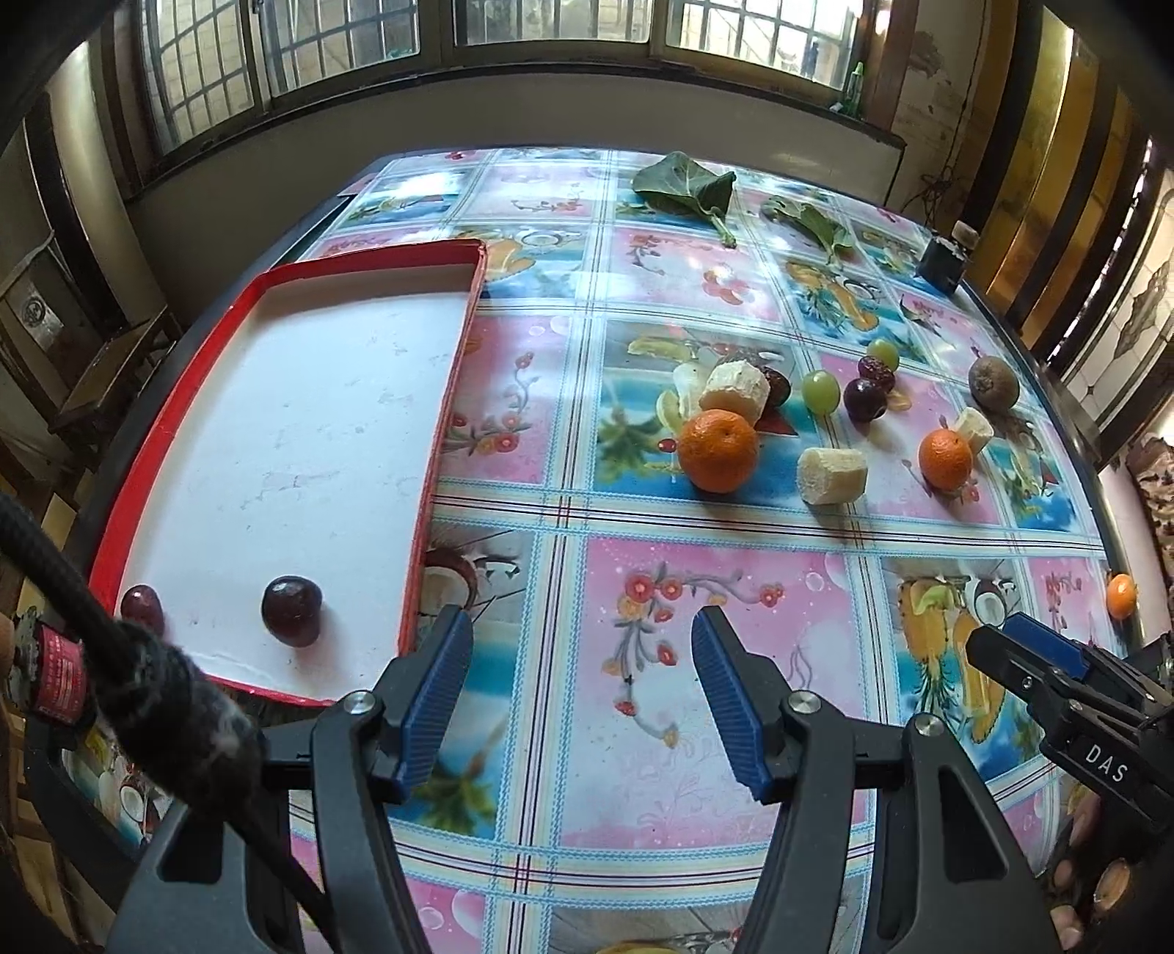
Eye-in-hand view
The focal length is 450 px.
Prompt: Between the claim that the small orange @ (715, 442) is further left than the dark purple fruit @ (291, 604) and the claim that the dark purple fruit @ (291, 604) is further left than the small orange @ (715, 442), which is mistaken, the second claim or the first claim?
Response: the first claim

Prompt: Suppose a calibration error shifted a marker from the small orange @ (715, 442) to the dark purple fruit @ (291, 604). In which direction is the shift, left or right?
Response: left

